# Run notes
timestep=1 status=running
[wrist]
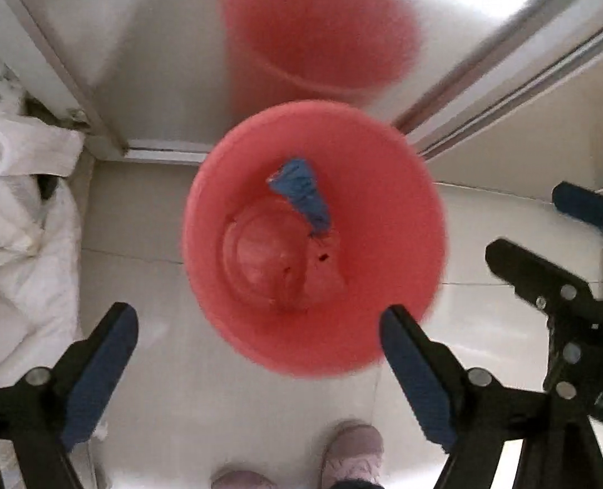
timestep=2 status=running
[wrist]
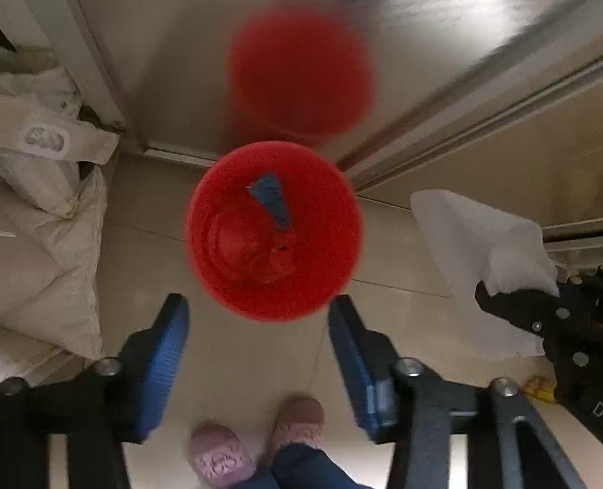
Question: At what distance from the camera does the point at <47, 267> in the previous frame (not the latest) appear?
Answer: 0.246 m

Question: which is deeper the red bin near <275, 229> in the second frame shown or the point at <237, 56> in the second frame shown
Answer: the red bin near <275, 229> in the second frame shown

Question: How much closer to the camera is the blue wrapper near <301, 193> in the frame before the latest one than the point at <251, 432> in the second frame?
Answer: 0.212 m

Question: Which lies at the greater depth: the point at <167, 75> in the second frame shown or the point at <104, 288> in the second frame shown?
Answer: the point at <104, 288> in the second frame shown

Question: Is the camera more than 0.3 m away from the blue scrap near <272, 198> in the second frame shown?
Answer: yep

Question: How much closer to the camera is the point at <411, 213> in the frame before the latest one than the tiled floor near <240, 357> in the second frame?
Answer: 0.254 m

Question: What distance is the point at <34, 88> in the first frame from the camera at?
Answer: 0.179 m

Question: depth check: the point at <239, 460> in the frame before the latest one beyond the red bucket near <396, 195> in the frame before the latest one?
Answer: yep

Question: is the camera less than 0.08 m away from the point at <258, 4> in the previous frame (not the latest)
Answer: nope

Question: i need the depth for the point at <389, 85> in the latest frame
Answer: 0.240 m

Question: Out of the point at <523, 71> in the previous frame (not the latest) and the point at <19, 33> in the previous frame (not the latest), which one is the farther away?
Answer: the point at <523, 71> in the previous frame (not the latest)

